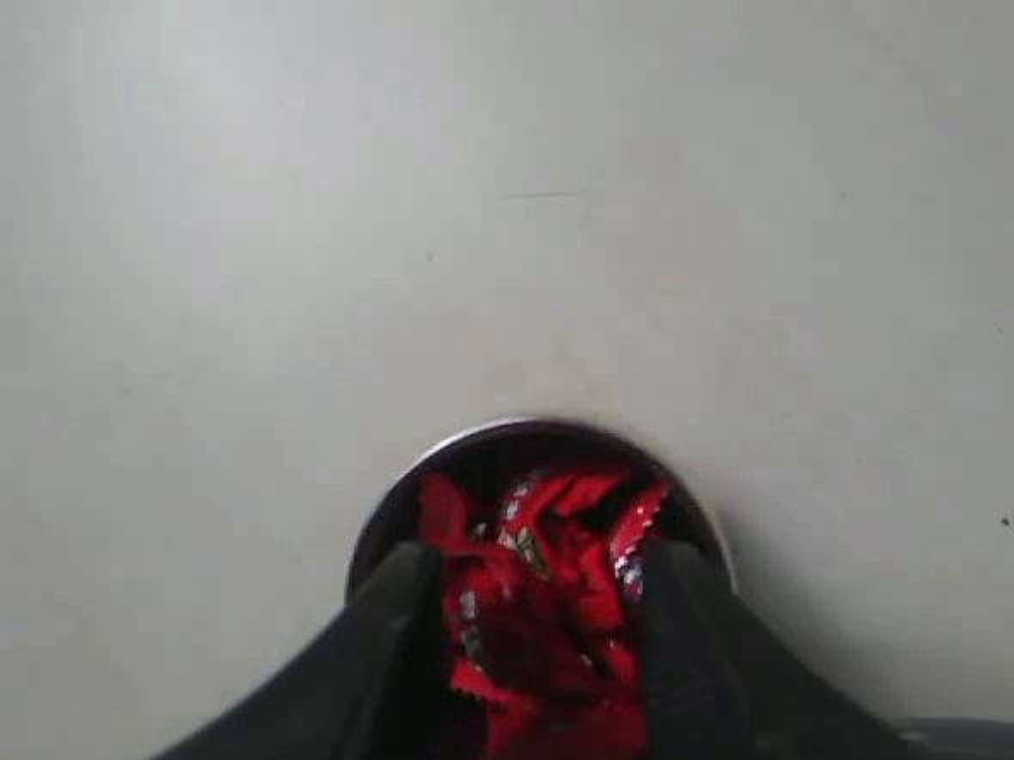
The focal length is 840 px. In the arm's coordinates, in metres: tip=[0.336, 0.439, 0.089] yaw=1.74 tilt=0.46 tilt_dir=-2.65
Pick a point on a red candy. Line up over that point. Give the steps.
Red candy: at (543, 657)
Going straight down, the gripper lands at: (570, 566)
Error right in the image ≈ -0.004 m
Error up in the image ≈ -0.017 m
Image right, in the arm's axes = (cos(yaw), sin(yaw)) = (cos(1.74), sin(1.74)) = (-0.168, 0.986)
Image up, in the arm's axes = (-sin(yaw), cos(yaw)) = (-0.986, -0.168)
Move = error right · image right + error up · image up = -0.004 · (-0.168, 0.986) + (-0.017) · (-0.986, -0.168) = (0.017, -0.001) m
Target = tip + move = (0.336, 0.439) + (0.017, -0.001) = (0.353, 0.438) m
Length of the move = √(0.017² + (-0.001)²) = 0.017 m
Lined up already (within 0.02 m)? 0.017 < 0.02, so yes
